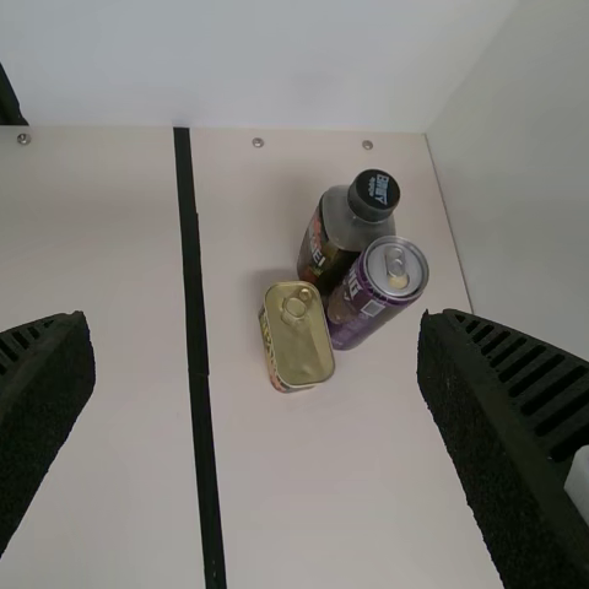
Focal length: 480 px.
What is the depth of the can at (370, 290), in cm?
39.0
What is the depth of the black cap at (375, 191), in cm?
40.3
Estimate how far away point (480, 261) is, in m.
0.539
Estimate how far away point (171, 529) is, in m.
0.411
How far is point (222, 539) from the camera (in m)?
0.417
